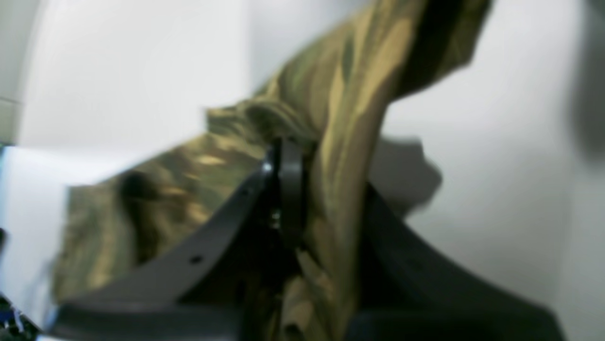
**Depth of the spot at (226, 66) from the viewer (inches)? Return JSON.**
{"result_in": 10}

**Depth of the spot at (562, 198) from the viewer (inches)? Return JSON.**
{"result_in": 5}

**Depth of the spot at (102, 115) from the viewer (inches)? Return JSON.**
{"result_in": 14}

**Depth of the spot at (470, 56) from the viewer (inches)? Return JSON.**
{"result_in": 6}

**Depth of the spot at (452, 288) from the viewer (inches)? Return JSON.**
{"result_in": 2}

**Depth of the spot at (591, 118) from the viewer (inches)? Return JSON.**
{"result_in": 5}

